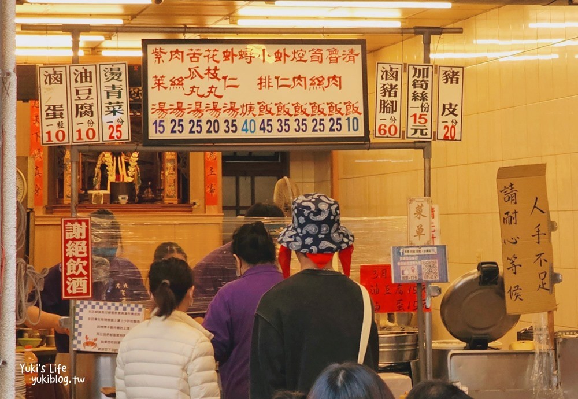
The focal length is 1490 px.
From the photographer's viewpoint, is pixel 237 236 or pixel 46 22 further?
pixel 46 22

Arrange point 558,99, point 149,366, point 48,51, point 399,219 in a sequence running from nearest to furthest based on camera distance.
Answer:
point 149,366
point 399,219
point 558,99
point 48,51

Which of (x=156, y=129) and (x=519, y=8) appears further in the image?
(x=519, y=8)

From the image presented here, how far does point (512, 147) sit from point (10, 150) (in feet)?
30.5

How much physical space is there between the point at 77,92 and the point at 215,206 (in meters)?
8.84

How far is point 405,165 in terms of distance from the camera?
15480mm

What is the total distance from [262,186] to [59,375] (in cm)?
1004

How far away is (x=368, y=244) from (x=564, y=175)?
2637 mm

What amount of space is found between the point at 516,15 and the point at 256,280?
589cm

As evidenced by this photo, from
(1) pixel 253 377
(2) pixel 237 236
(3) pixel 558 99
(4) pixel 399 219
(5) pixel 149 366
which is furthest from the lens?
(3) pixel 558 99

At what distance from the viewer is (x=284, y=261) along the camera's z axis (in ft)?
19.2

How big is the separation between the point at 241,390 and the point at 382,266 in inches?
91.1

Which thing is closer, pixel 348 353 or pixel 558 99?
pixel 348 353

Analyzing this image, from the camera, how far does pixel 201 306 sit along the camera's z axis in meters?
9.00

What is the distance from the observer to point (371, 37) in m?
15.4

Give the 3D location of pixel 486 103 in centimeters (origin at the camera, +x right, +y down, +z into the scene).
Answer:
(174, -84, 1310)

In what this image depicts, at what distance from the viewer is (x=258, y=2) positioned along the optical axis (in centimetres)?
1249

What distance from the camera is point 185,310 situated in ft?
21.6

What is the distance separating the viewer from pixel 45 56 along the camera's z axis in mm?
16167

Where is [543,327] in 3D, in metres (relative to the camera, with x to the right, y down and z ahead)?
(1.41, 0.71, 8.29)

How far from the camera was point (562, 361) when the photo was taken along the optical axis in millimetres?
8134

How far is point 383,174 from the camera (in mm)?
16313

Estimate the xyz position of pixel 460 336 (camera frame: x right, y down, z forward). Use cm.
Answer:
(98, 78, 849)
